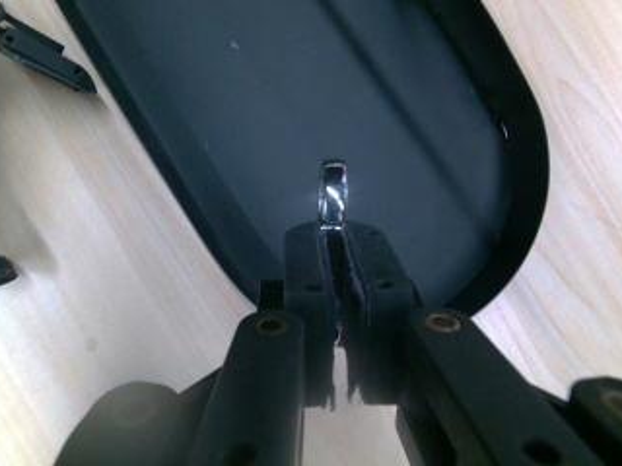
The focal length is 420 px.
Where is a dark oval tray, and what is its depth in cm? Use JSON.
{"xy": [263, 86], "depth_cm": 20.6}
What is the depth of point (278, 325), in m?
0.07
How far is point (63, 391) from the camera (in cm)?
21.0
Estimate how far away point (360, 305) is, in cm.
8.3
